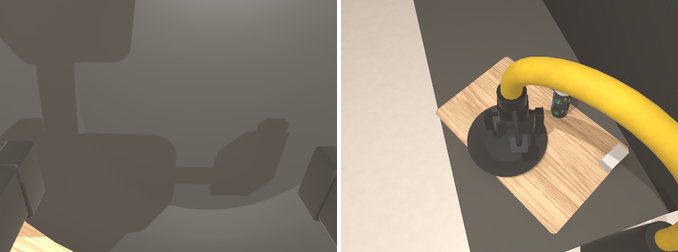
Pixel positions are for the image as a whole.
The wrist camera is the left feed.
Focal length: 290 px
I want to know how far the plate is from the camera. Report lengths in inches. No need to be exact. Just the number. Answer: 6
